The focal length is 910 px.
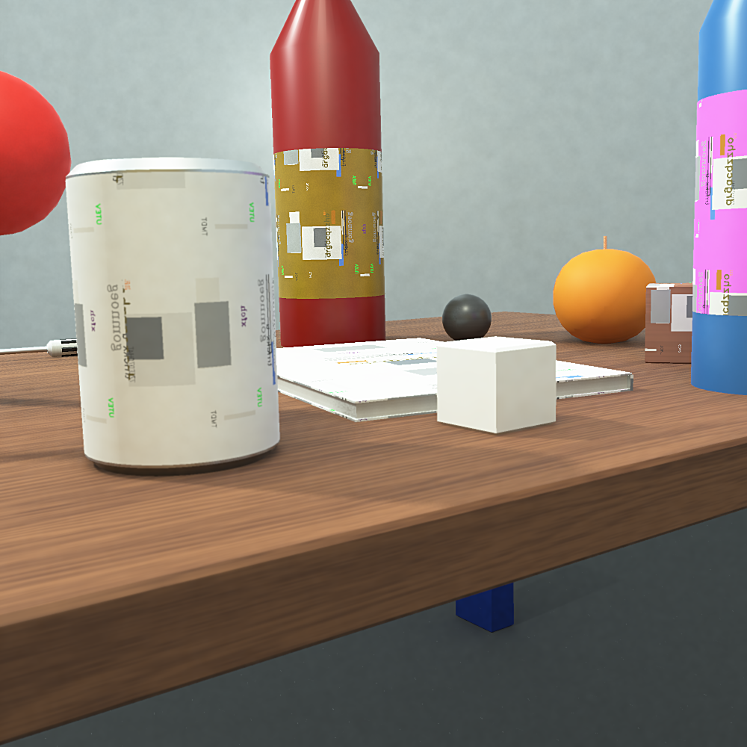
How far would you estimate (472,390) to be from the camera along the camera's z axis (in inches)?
15.02

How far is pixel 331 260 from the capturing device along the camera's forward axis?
706 mm

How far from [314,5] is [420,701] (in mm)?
1276

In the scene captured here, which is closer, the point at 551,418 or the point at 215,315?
the point at 215,315

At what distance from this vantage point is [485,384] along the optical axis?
0.375 m

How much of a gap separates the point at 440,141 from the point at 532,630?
7.842 feet

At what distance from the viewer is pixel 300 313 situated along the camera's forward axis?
71.9 cm

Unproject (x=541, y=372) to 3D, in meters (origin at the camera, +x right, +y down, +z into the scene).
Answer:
(0.071, 0.000, 0.386)

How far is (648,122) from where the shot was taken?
12.126 ft

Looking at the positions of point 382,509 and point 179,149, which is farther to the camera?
point 179,149

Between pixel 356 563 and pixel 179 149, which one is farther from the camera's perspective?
pixel 179 149

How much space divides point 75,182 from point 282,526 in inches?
5.71

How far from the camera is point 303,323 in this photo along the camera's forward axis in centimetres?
71.8

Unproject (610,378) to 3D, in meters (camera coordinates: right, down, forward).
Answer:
(0.124, 0.003, 0.475)

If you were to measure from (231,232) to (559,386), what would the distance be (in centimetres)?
21.2

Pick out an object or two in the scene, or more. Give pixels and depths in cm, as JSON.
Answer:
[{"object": "can", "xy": [174, 314], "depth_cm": 30.9}]

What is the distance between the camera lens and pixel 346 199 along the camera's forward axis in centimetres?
70.2

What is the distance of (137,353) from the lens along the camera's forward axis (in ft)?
1.019
